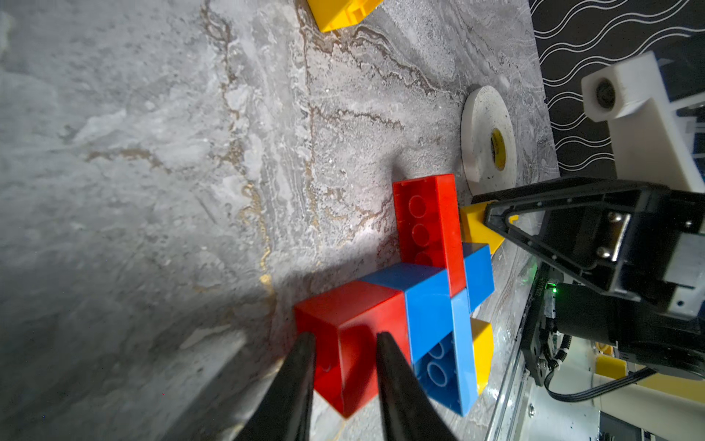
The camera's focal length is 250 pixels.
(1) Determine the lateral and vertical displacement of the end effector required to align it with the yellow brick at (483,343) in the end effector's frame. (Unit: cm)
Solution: right by 8.9 cm, down by 5.9 cm
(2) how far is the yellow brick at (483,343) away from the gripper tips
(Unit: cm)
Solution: 11.6 cm
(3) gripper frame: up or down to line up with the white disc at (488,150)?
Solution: up
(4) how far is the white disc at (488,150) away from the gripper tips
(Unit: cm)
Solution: 22.1 cm
